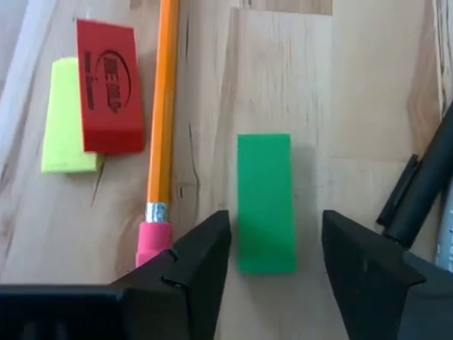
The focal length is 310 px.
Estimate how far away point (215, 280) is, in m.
0.08
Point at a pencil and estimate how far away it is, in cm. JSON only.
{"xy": [161, 113], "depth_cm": 10.8}
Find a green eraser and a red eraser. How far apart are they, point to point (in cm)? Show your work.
Green eraser: pixel (264, 202), depth ≈ 9.7 cm
Red eraser: pixel (109, 85), depth ≈ 10.6 cm
Gap across the image ≈ 6.7 cm
Depth gap = 10.6 - 9.7 = 0.9 cm
Straight-line distance = √(gap across the image² + depth gap²) = √(6.7² + 0.9²) = 6.8 cm
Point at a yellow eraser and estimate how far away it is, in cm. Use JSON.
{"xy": [66, 118], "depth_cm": 11.2}
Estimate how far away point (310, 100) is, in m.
0.12
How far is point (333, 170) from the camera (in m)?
0.11
